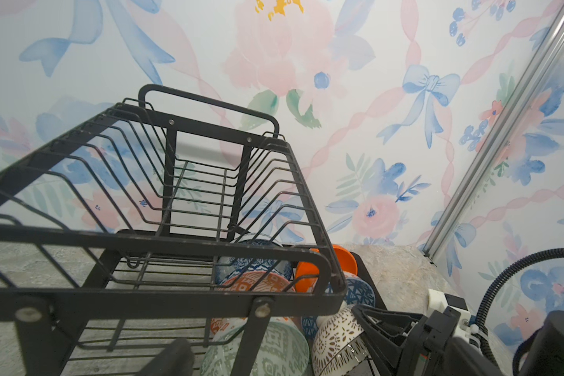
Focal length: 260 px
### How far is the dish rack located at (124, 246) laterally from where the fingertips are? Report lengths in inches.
left by 3.1 inches

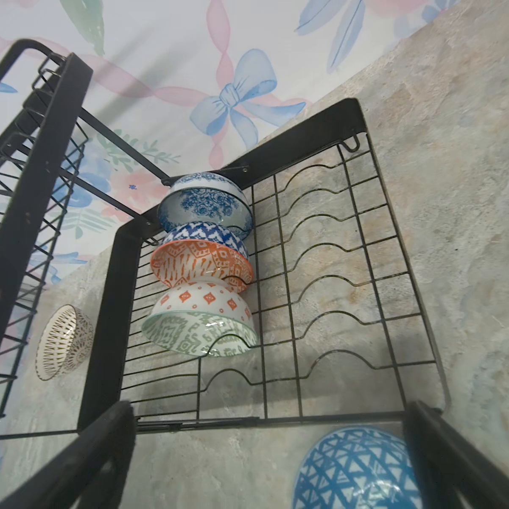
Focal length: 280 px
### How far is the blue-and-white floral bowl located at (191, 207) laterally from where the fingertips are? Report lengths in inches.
left by 4.0 inches

